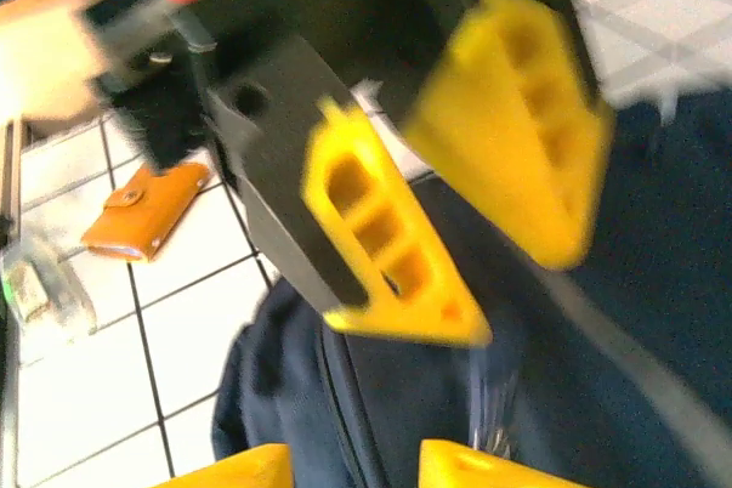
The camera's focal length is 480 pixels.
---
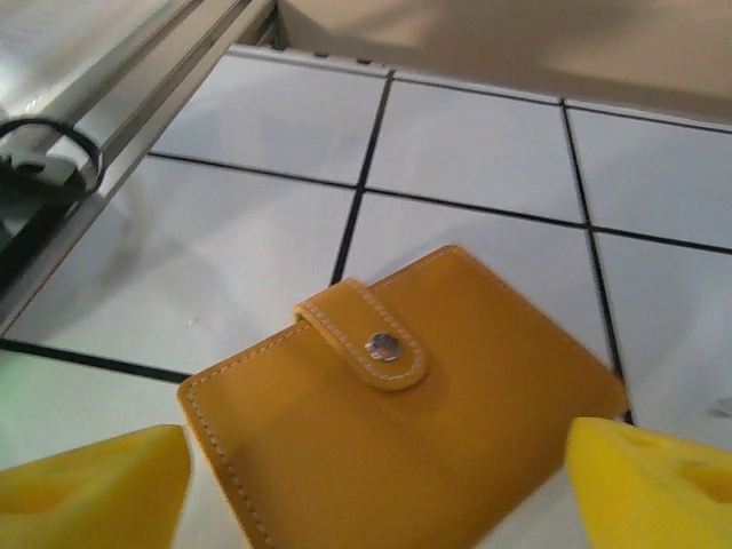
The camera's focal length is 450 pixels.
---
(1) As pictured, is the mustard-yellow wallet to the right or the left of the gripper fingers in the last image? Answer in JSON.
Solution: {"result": "right"}
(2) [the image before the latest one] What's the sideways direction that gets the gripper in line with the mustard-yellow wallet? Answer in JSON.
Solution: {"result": "left"}
